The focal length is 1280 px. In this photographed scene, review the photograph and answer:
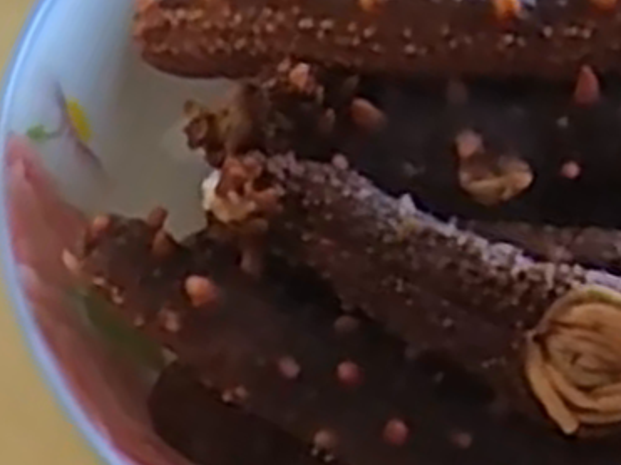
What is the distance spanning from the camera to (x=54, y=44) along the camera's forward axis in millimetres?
256

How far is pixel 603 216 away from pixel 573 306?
0.094ft

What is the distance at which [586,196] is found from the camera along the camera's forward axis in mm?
224

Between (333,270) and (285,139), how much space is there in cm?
2.5

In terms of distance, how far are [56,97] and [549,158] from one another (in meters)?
0.099

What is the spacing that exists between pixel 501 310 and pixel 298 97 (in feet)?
0.164

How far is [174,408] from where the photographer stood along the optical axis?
22.5cm

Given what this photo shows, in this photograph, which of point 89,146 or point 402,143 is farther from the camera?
point 89,146

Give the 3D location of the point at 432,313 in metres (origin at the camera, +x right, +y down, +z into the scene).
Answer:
(0.020, 0.013, 0.206)

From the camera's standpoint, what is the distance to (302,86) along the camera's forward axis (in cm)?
21.9

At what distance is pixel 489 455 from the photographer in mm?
204

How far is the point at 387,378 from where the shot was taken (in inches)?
8.10

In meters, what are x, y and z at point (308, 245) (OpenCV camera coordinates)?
(0.000, 0.002, 0.213)

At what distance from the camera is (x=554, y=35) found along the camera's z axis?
22.6 cm

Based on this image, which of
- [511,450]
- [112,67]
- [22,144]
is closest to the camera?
[511,450]

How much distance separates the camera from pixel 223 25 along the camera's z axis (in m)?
0.227

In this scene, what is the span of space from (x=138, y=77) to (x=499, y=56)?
8.9 cm

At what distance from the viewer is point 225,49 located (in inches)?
8.97

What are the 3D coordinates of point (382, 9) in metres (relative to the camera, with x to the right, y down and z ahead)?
(0.012, -0.038, 0.222)

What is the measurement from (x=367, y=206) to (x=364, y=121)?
0.062ft

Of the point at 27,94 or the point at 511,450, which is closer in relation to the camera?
the point at 511,450

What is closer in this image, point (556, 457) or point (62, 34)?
point (556, 457)

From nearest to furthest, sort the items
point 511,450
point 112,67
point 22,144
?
point 511,450 → point 22,144 → point 112,67
